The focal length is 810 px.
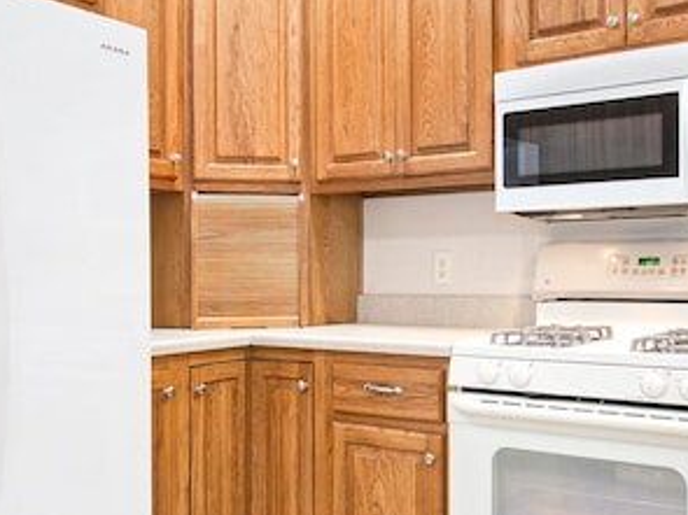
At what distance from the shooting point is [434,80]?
8.63ft

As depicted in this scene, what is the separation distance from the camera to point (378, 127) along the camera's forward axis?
2750 mm

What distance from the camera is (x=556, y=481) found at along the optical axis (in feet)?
6.59

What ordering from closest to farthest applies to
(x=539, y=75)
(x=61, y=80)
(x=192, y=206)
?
(x=61, y=80) < (x=539, y=75) < (x=192, y=206)

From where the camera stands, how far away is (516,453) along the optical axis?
2.08 metres

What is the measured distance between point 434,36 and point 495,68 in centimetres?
25

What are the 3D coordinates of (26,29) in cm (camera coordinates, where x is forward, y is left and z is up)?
(185, 69, 50)

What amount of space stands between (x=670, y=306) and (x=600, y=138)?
56 centimetres

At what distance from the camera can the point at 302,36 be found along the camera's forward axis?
290 cm

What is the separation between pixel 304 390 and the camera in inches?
100

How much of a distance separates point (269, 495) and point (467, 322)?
893 millimetres

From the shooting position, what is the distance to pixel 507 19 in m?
2.48

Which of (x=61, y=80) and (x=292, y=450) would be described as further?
(x=292, y=450)

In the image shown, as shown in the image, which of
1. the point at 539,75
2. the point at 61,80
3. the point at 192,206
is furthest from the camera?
the point at 192,206

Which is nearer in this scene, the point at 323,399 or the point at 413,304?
the point at 323,399

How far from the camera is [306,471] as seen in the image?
2.54 meters

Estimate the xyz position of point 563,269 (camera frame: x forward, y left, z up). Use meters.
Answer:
(2.55, -0.71, -0.04)

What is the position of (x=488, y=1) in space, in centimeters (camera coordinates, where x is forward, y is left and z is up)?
(252, -46, 81)

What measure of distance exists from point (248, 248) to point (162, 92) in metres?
0.59

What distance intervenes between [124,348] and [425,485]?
2.99 feet

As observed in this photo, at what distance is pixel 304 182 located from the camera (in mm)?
2912

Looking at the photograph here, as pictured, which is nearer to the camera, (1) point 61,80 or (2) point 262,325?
(1) point 61,80

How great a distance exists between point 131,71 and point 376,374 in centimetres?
107
